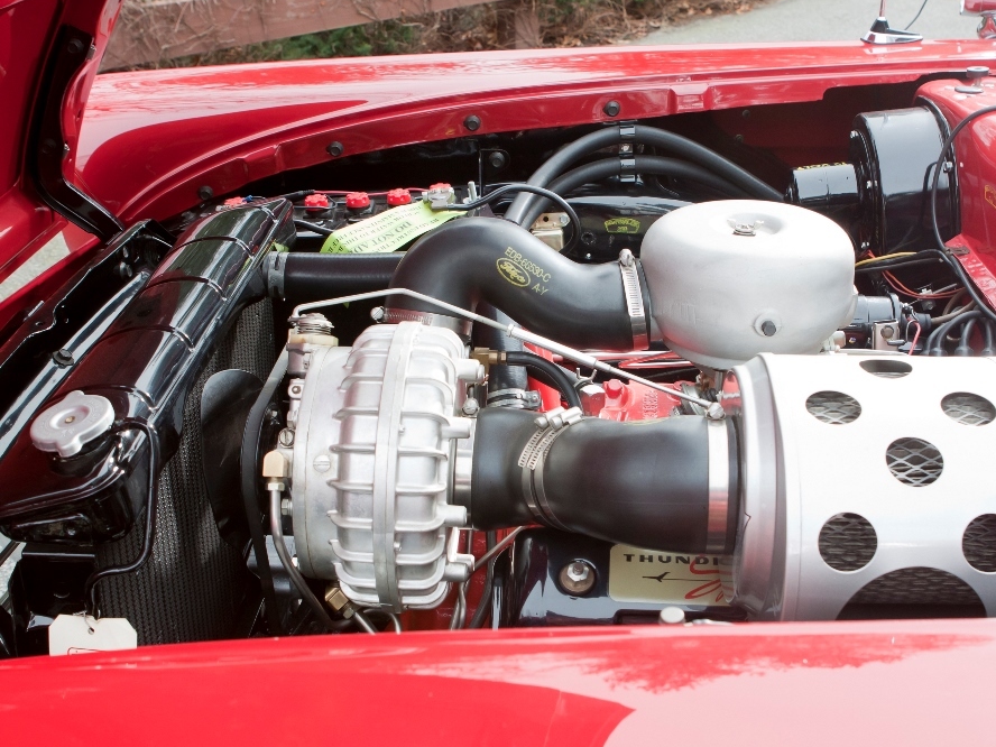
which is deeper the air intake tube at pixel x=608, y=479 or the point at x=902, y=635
the air intake tube at pixel x=608, y=479

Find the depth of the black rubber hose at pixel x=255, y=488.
about 1087 mm

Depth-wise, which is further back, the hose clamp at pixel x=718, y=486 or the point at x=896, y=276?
the point at x=896, y=276

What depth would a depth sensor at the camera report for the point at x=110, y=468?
about 989 mm

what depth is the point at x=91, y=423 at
about 1000 mm

